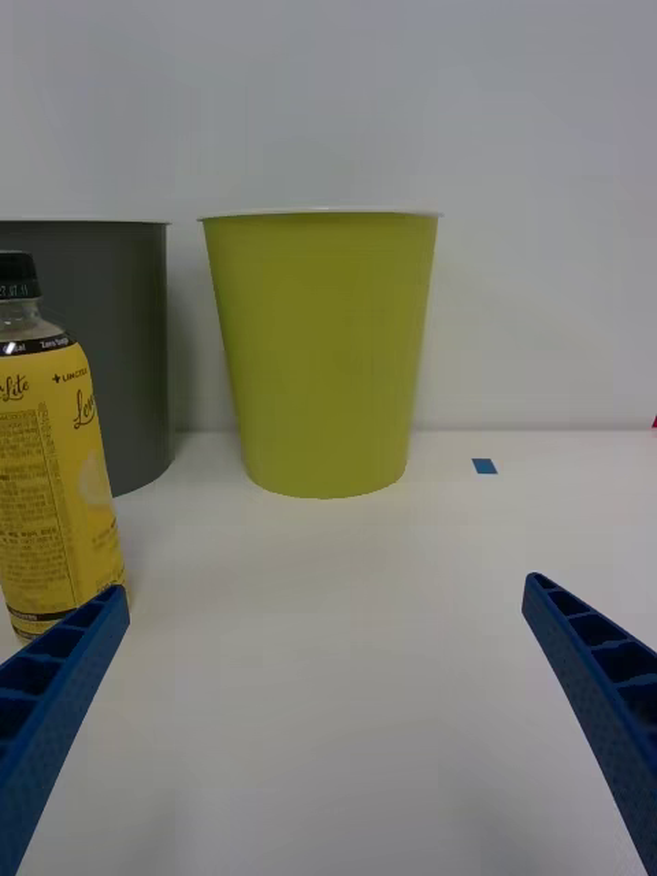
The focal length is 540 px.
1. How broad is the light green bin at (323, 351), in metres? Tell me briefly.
Around 0.17 meters across.
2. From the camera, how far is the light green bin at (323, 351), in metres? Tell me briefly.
Somewhere near 0.41 meters.
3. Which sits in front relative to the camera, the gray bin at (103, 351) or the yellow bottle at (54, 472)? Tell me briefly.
That's the yellow bottle.
